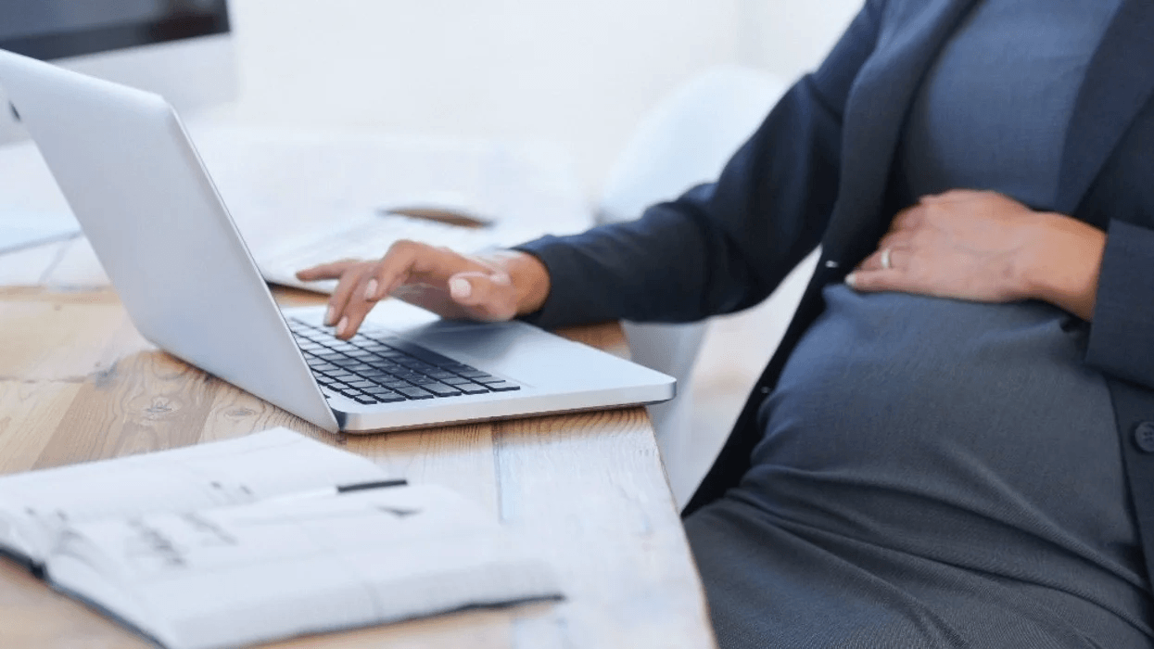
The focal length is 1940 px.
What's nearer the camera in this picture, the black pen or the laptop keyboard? The black pen sits closer.
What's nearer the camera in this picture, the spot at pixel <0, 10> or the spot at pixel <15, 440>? The spot at pixel <15, 440> sits closer.
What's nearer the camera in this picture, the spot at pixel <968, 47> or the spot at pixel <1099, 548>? The spot at pixel <1099, 548> sits closer.
